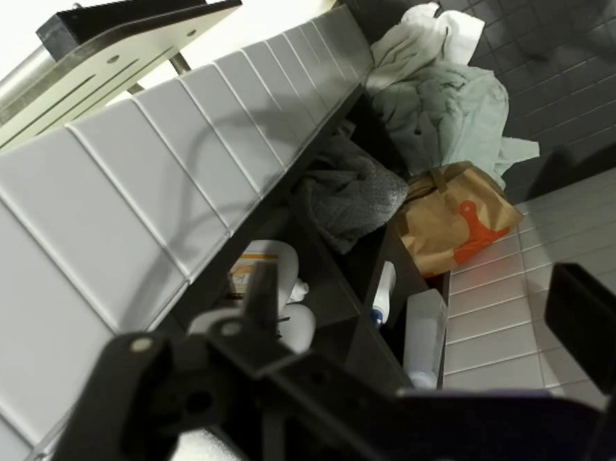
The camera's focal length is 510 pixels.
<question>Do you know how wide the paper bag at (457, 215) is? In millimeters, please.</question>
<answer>around 203 millimeters</answer>
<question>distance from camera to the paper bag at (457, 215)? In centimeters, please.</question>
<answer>around 94.1 centimeters</answer>
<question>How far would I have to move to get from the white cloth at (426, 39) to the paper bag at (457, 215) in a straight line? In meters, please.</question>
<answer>around 0.391 meters</answer>
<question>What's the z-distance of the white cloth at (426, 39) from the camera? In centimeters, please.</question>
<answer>around 105.9 centimeters</answer>
